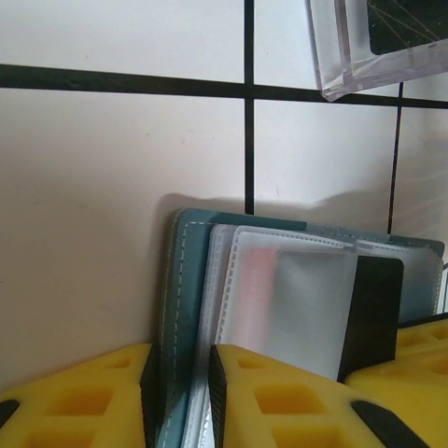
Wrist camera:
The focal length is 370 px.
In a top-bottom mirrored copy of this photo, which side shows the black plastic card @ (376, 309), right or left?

Right

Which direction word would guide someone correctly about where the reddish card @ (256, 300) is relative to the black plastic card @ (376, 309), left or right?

Left

